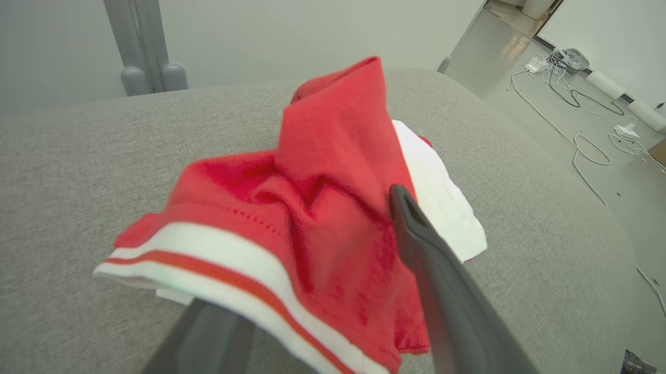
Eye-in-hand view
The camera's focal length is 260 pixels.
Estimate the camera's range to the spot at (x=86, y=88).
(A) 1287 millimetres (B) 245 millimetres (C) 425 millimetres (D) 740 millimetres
C
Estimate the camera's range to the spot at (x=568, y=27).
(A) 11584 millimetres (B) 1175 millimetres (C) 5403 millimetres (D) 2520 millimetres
D
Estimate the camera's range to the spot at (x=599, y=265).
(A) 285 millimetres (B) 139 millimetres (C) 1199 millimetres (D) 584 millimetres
A
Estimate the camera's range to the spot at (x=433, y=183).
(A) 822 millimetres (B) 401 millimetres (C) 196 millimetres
C
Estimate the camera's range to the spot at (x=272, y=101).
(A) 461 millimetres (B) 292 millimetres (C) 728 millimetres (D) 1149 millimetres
B
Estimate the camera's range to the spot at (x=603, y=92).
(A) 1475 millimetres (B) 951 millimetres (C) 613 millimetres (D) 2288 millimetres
D
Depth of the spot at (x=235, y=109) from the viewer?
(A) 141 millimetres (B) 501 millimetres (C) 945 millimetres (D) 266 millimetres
D
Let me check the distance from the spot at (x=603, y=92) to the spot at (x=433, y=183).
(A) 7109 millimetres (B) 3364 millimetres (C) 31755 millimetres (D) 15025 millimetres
B
